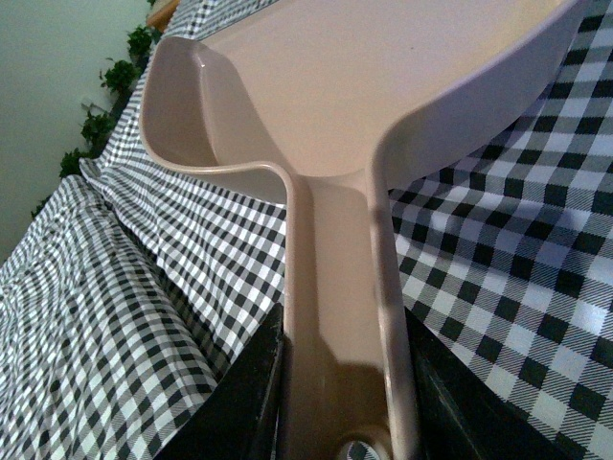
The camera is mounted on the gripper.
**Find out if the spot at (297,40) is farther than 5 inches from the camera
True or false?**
True.

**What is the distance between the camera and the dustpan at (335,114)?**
8.0 inches.

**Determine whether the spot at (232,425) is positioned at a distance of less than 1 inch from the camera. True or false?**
False.

